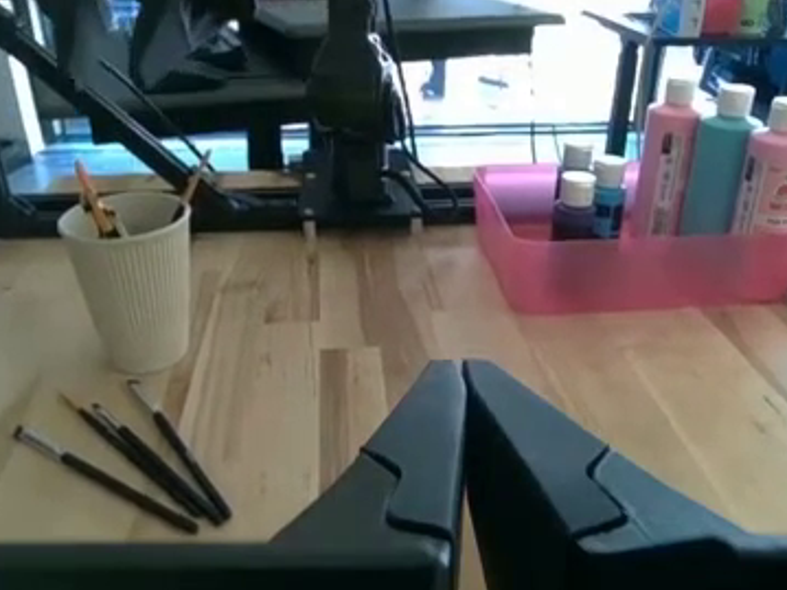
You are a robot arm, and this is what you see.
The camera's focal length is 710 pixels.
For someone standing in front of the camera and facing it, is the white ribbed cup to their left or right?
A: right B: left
A: right
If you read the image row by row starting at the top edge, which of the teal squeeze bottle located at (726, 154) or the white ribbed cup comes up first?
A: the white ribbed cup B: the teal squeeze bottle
B: the teal squeeze bottle
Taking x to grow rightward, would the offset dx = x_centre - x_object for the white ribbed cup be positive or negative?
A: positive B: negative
A: positive
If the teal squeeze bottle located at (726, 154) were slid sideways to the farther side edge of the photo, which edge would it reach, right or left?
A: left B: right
A: left
